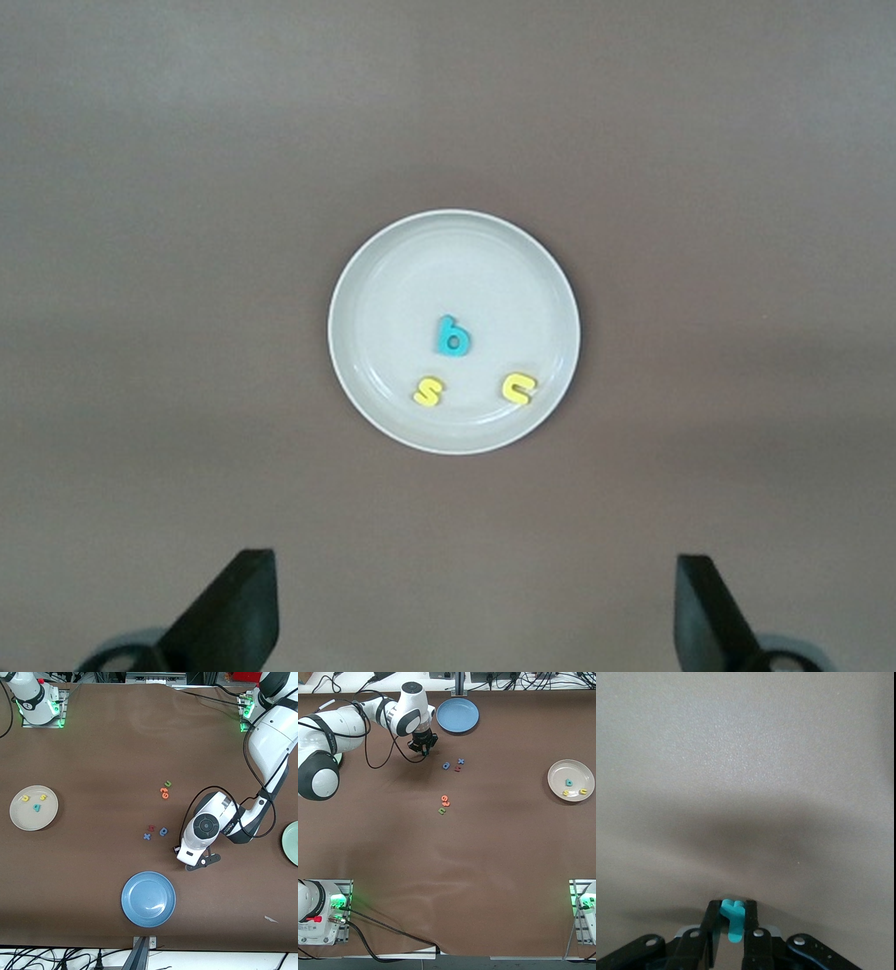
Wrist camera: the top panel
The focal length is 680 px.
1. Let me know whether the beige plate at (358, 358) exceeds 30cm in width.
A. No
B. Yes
A.
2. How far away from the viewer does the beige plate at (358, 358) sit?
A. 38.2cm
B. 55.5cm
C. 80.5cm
B.
